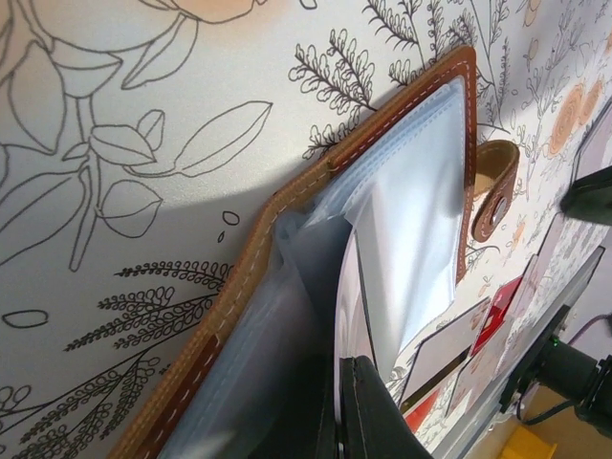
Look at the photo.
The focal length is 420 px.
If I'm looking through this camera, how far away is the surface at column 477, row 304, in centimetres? 23.1 cm
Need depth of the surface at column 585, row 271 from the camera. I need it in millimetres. 610 mm
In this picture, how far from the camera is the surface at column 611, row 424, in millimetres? 446 mm
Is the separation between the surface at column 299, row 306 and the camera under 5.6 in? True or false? True
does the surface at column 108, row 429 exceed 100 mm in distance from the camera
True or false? False
